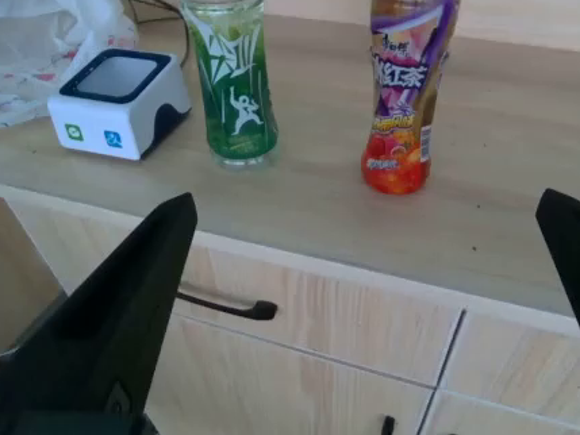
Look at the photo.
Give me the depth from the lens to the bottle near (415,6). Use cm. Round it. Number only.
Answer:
29
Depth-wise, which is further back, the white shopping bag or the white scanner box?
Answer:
white shopping bag
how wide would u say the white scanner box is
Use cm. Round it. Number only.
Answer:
14
